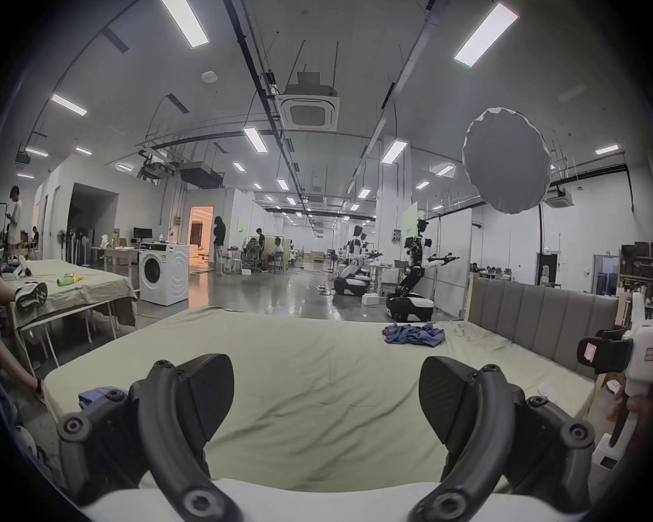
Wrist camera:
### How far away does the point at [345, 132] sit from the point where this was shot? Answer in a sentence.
The point at [345, 132] sits about 19.9 ft away.

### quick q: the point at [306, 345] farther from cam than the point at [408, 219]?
no

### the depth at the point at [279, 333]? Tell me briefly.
About 3.1 ft from the camera.

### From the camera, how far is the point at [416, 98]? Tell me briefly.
Close to 12.3 ft.

